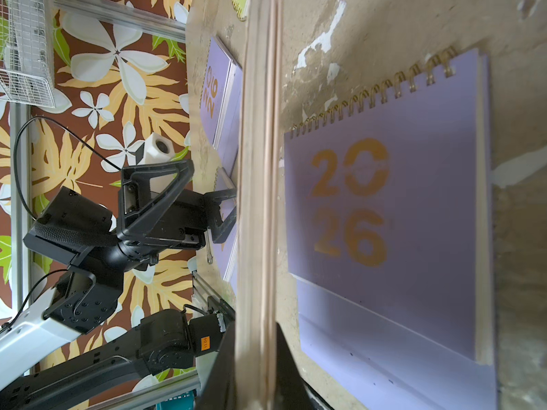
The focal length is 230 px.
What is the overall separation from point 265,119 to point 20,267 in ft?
2.461

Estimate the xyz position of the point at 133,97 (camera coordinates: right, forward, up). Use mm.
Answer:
(-429, 660, 305)

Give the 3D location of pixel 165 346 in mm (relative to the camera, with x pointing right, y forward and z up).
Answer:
(-181, 368, -220)

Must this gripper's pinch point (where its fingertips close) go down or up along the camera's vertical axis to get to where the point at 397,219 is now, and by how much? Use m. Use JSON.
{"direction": "up", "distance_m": 0.043}

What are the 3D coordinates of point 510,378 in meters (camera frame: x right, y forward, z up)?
(0.110, 0.119, -0.075)

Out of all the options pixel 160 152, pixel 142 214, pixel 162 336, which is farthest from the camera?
pixel 162 336

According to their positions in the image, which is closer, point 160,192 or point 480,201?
point 480,201

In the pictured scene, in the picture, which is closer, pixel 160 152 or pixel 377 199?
pixel 377 199

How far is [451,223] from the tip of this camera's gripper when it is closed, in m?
0.109

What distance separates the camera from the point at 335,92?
0.200 m

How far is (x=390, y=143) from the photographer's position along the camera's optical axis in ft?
0.483

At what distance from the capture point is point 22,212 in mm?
494

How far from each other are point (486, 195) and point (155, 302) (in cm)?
76.8

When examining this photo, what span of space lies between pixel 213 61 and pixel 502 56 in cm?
42.1

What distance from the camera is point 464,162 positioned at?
0.118m

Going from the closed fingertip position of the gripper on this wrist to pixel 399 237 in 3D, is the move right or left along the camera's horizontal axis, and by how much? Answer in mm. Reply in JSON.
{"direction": "right", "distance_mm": 83}

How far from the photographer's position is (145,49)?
68.4 centimetres

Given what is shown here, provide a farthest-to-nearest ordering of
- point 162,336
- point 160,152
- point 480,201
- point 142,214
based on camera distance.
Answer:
1. point 162,336
2. point 160,152
3. point 142,214
4. point 480,201

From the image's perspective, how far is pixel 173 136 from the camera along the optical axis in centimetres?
71.9

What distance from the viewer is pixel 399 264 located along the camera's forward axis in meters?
0.147

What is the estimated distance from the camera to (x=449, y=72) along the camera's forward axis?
12.2cm

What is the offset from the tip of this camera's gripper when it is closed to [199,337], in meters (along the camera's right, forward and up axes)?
(-0.129, 0.316, -0.176)

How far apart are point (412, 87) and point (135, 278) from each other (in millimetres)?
746

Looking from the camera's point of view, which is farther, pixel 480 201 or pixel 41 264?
pixel 41 264

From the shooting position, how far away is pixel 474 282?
0.392 feet

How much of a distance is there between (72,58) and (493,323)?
91.3 centimetres

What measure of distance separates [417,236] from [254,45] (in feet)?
0.408
